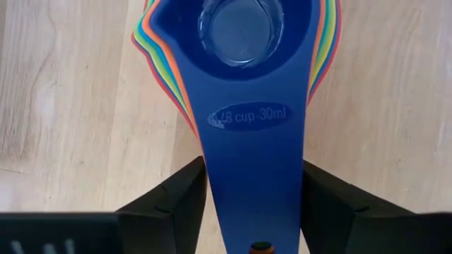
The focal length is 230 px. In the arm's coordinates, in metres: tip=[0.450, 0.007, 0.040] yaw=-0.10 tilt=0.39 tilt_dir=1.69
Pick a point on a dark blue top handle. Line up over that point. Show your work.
Dark blue top handle: at (211, 176)
Where the gripper would land: (248, 169)
Gap right in the picture ≈ -0.013 m
Gap up in the picture ≈ 0.002 m
Picture right, in the arm's axes = (cos(yaw), sin(yaw)) = (cos(-0.10), sin(-0.10)) = (0.995, -0.100)
Picture up, in the arm's axes = (-sin(yaw), cos(yaw)) = (0.100, 0.995)
Move = gap right · picture right + gap up · picture up = -0.013 · (0.995, -0.100) + 0.002 · (0.100, 0.995) = (-0.013, 0.003) m
Goal = tip + move = (0.450, 0.007) + (-0.013, 0.003) = (0.437, 0.010) m
Distance to move = √((-0.013)² + 0.003²) = 0.013 m
Lined up before moving (within 0.02 m)? 0.013 < 0.02, so yes
